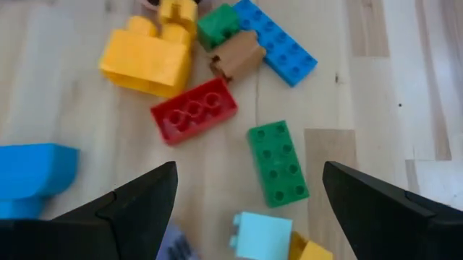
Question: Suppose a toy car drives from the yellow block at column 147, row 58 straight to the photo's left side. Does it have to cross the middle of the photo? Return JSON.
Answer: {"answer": "no"}

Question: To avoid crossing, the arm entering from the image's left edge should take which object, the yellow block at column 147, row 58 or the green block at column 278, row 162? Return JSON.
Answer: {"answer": "the yellow block"}

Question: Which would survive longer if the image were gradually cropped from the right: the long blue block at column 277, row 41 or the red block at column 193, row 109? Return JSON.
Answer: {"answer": "the red block"}

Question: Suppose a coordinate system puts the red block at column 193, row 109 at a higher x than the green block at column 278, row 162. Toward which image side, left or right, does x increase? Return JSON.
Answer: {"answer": "left"}

